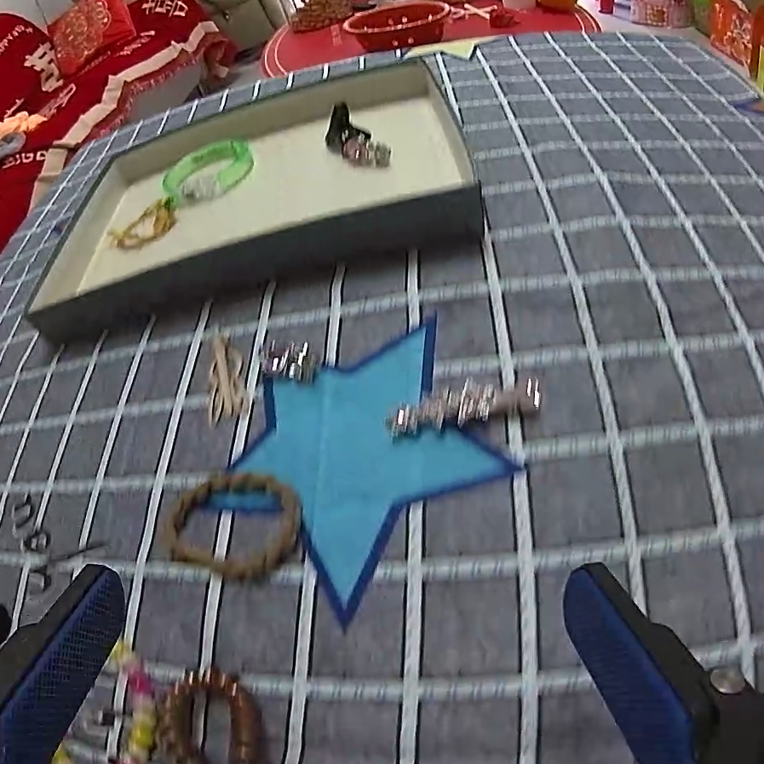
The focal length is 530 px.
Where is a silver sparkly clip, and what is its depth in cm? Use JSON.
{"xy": [462, 405], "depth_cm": 20.4}
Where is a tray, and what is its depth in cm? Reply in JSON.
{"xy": [335, 225], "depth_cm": 24.9}
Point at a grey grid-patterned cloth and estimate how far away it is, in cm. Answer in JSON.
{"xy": [761, 433], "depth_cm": 16.1}
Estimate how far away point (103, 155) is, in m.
0.516
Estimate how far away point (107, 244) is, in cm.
36.9
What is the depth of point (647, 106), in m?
0.295
